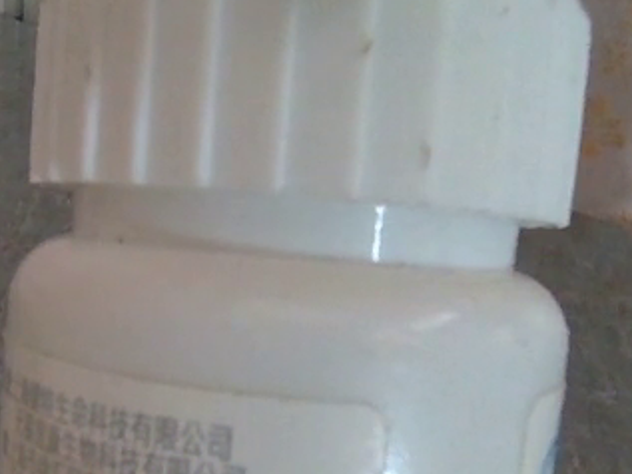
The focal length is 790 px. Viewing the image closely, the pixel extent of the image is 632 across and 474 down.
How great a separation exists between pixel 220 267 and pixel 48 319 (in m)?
0.01

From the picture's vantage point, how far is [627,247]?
535 millimetres

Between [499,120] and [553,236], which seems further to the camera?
[553,236]

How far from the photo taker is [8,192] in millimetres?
430

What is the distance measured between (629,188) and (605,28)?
0.389 feet

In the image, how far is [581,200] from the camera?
24.67 inches

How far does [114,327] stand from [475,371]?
0.02 m

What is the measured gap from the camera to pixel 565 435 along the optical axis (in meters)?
0.36

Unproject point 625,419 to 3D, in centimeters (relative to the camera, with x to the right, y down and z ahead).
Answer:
(14.5, 8.6, 37.7)

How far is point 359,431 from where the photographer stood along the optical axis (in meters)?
0.05

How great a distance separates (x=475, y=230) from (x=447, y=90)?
0.01 m

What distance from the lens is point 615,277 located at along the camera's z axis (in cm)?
49.6

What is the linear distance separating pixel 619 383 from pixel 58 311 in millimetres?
395

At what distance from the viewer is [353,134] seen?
0.159ft

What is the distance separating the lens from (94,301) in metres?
0.05

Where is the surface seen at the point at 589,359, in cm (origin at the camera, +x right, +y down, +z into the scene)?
(14.0, 6.4, 41.4)

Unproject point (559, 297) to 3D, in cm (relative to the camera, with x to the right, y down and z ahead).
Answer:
(13.8, 3.6, 46.1)

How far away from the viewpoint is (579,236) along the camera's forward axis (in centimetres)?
53.5
